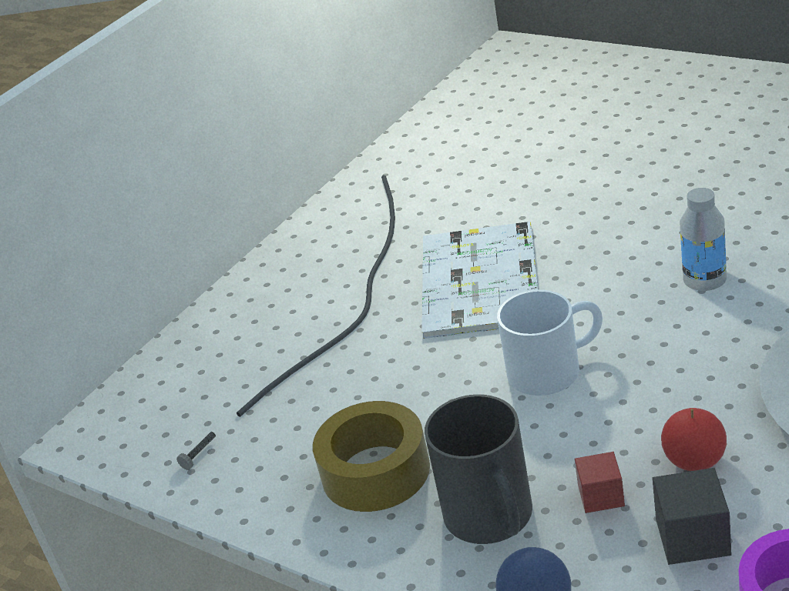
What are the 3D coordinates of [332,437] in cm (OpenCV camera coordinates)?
(-6.4, 14.6, 135.9)

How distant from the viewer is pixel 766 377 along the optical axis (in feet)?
4.451

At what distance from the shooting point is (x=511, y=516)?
120.2 cm

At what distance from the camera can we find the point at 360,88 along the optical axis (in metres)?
1.892

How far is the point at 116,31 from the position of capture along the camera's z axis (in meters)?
1.487

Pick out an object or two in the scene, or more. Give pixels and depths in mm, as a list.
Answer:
- bolt (188, 458): 1420 mm

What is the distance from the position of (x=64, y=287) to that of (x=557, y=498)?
609 mm

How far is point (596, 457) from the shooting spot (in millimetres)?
1279

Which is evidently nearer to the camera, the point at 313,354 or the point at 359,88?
the point at 313,354

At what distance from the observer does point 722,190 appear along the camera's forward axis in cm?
168.0

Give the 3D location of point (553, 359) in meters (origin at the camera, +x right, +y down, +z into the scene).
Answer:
(0.168, 0.068, 1.399)

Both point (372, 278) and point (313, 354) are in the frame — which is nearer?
point (313, 354)

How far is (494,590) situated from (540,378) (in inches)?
10.77

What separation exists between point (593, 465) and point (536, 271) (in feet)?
1.281

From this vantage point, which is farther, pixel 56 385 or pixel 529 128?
pixel 529 128

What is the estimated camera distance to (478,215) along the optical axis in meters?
1.735

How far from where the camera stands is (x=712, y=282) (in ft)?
4.966

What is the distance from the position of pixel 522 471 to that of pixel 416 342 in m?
0.325
